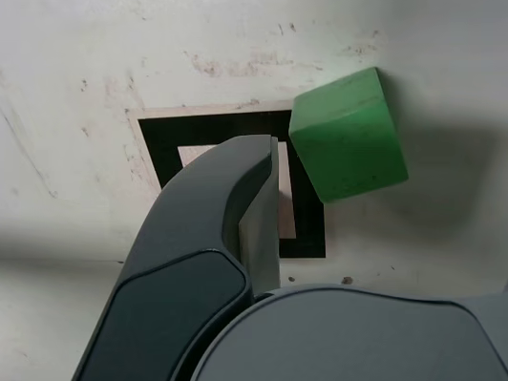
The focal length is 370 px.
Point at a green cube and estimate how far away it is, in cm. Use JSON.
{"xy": [342, 134], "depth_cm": 15.1}
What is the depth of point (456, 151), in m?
0.19
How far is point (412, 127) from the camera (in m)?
0.18
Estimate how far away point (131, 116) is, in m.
0.20
